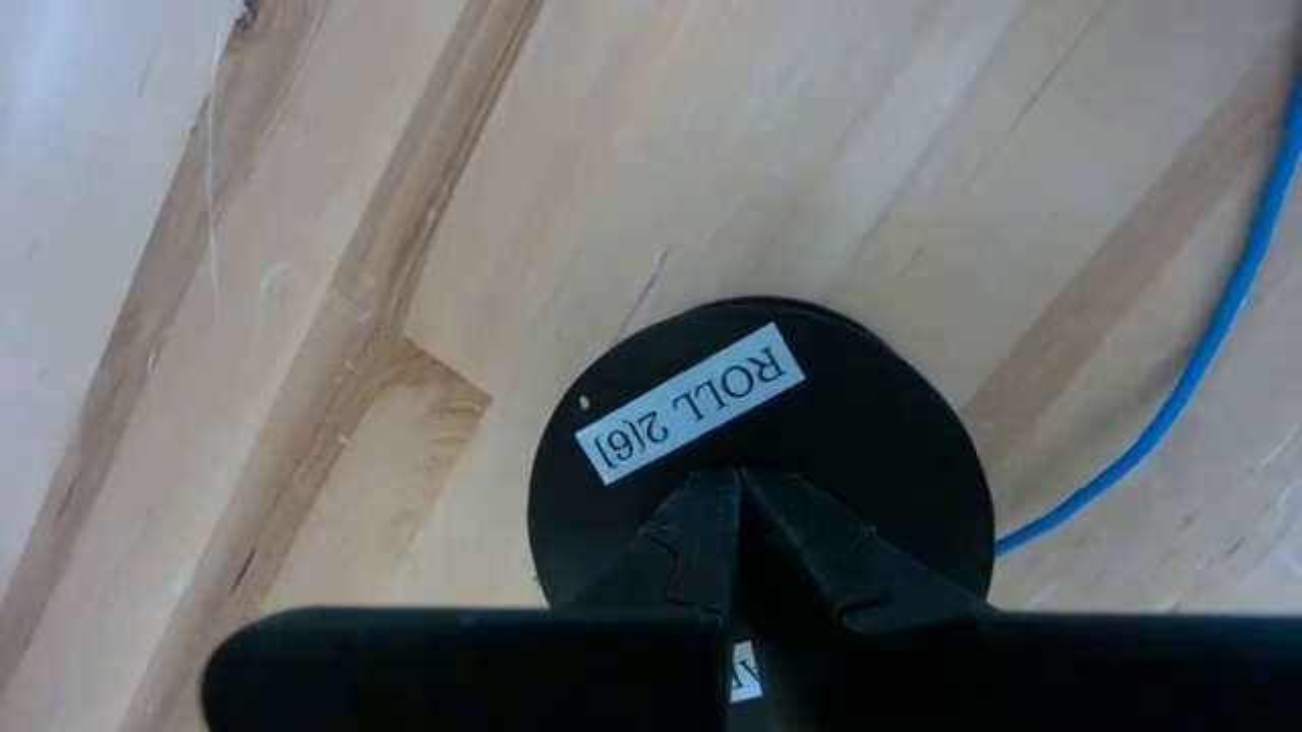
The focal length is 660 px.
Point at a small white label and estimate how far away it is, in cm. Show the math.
Pixel: (747, 373)
Endpoints: (591, 459), (788, 351)
Size in pixels = sqrt((788 - 591)^2 + (459 - 351)^2) = 225 px
Physical size ≈ 3.5 cm
Distance = focal length * physical size / size in pixels = 660 * 3.5 / 225 = 10.3 cm
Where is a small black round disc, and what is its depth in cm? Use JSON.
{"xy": [861, 428], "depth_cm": 9.6}
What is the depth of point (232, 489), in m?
0.147
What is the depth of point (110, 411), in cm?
15.0
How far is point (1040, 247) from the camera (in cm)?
11.5
